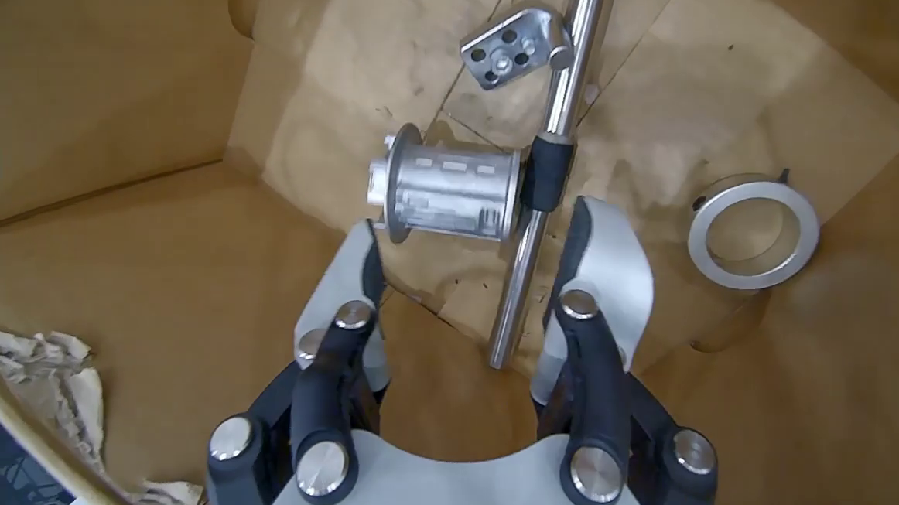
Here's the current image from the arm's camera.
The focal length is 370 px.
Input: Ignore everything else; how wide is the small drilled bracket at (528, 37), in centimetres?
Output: 3 centimetres.
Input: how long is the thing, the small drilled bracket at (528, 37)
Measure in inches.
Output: 2 inches.
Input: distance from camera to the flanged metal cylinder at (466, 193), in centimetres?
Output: 16 centimetres.
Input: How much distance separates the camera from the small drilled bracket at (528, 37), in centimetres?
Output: 15 centimetres.
